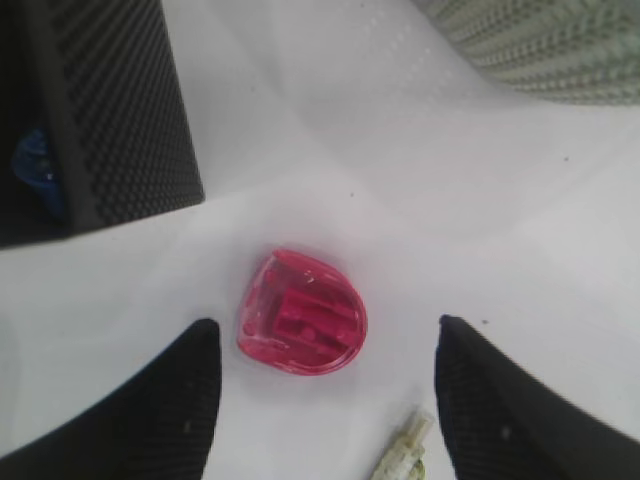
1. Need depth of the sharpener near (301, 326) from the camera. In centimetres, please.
15.7 cm
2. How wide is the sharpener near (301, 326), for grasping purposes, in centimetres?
4.1 cm
